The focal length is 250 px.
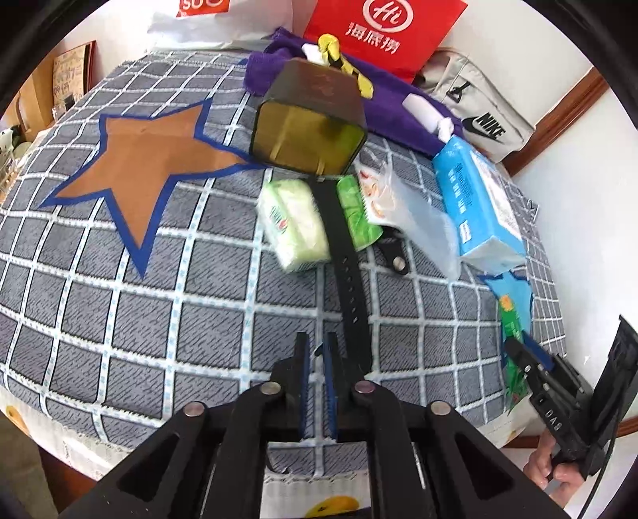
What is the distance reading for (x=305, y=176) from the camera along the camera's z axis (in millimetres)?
191

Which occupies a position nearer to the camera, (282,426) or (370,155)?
(282,426)

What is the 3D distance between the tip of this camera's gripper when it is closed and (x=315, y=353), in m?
0.01

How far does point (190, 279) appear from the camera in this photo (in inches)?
5.18

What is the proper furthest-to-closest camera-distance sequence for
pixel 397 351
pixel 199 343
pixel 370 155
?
pixel 370 155, pixel 397 351, pixel 199 343

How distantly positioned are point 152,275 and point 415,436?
0.15 meters

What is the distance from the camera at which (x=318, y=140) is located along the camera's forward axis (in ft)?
0.53

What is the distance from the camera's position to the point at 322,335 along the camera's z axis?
0.487ft

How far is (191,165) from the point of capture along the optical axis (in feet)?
0.52

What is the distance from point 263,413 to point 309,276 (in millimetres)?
104

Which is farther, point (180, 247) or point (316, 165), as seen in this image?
point (316, 165)

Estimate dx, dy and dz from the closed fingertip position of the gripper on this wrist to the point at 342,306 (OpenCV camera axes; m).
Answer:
(0.016, -0.018, 0.012)

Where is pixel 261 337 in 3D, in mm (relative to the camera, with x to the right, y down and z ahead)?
(-31, 34, 135)

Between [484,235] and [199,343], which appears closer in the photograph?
[199,343]

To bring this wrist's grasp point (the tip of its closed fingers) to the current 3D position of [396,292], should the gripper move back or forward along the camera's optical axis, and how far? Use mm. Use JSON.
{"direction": "forward", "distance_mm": 50}

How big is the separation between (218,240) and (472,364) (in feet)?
0.78

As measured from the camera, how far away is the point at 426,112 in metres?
0.31

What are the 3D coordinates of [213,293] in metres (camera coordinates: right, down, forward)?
(-0.059, 0.009, 0.134)

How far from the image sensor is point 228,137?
17.9 centimetres

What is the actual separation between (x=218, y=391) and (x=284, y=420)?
0.07 metres

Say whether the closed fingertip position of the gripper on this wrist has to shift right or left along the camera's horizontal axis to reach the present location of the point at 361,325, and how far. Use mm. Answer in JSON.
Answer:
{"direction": "right", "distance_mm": 29}

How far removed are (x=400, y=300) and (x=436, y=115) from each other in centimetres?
34.7

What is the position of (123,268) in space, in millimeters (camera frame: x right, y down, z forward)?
(-118, -6, 118)

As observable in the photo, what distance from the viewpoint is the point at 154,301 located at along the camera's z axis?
0.12 meters

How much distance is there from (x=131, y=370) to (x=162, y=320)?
36mm

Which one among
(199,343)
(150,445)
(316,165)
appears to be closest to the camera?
(150,445)

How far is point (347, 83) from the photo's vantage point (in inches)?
6.93
